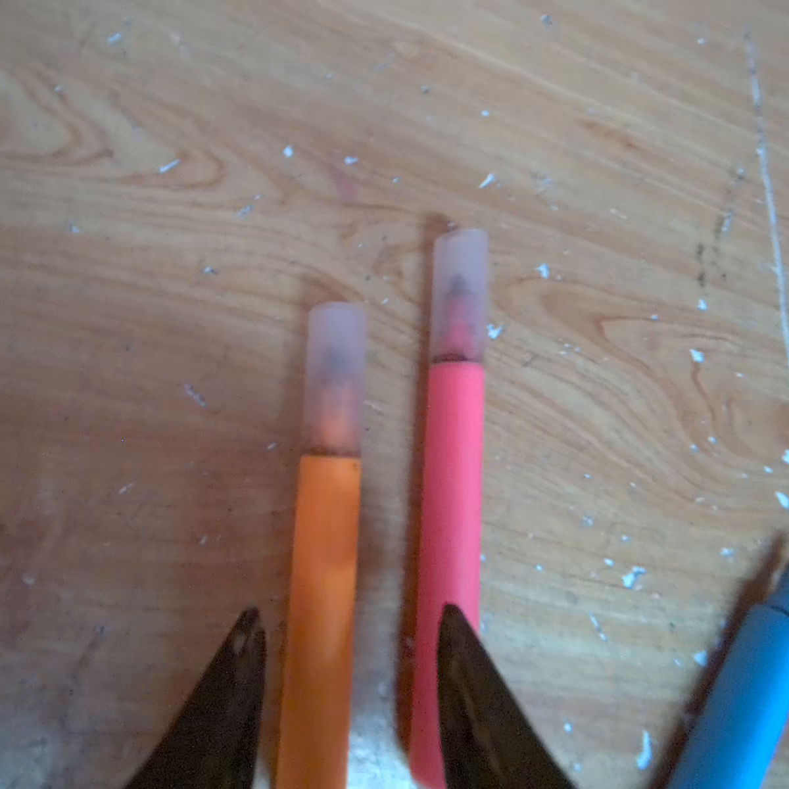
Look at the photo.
**If the blue pen at (753, 688) and the cloudy cap at (336, 376) exchange spots in this image, where does the cloudy cap at (336, 376) sit relative to the blue pen at (753, 688), right or left?
[a] left
[b] right**
b

**Sliding the blue pen at (753, 688) toward the cloudy cap at (336, 376)? Push it left or right, as the camera sees it?
[a] left
[b] right**
a

